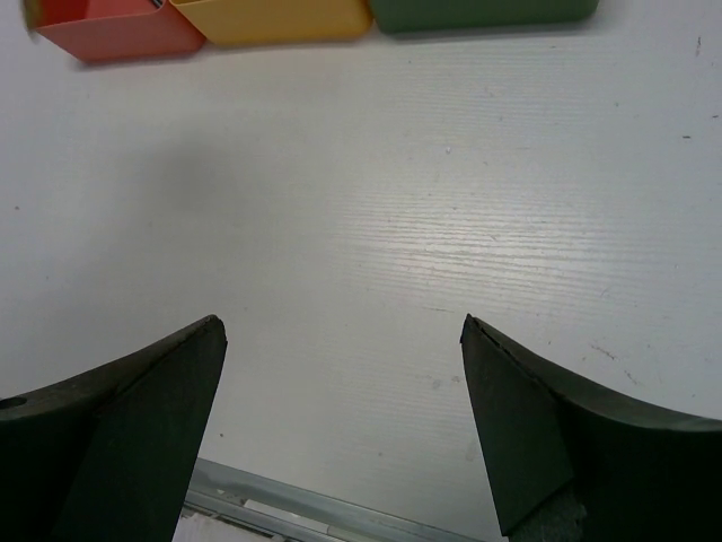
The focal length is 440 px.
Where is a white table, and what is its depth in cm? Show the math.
Pixel: (451, 204)
Opposite edges: (361, 40), (361, 504)
Size in pixels = 504 - 40 = 464 px
Real size ~ 39.3 cm
Distance from the camera = focal length * real size / size in pixels = 440 * 39.3 / 464 = 37.3 cm
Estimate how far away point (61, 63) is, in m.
0.522
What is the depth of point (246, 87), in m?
0.430
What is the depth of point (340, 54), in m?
0.403
